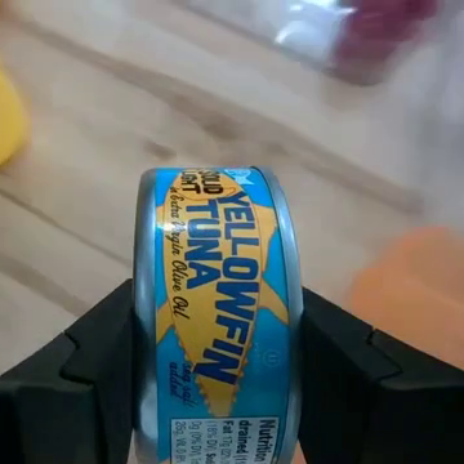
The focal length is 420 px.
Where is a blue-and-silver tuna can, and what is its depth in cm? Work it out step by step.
Position in the image: (218, 290)
Edges: (137, 315), (300, 315)
Size in the image = 300 − 137 = 163 px
Real size ≈ 3.3 cm
Distance = focal length × real size / size in the image = 420 × 3.3 / 163 = 8.5 cm
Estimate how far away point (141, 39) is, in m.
0.33
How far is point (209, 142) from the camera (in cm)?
30.4
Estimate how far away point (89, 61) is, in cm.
32.0
